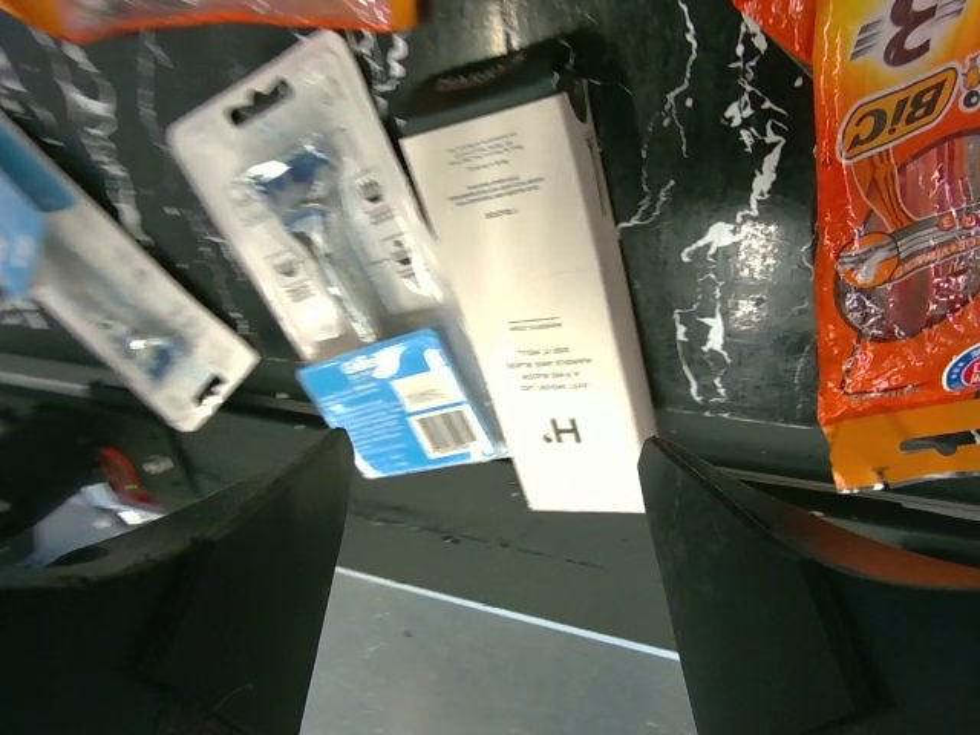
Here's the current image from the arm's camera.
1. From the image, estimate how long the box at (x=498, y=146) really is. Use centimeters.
Approx. 17.7 centimeters.
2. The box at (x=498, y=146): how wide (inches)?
Approx. 2.4 inches.
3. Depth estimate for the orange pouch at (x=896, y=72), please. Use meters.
Approx. 0.150 meters.
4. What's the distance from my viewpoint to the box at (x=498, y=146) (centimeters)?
Approx. 18.5 centimeters.
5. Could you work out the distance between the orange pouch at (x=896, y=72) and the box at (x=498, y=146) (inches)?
Approx. 4.2 inches.
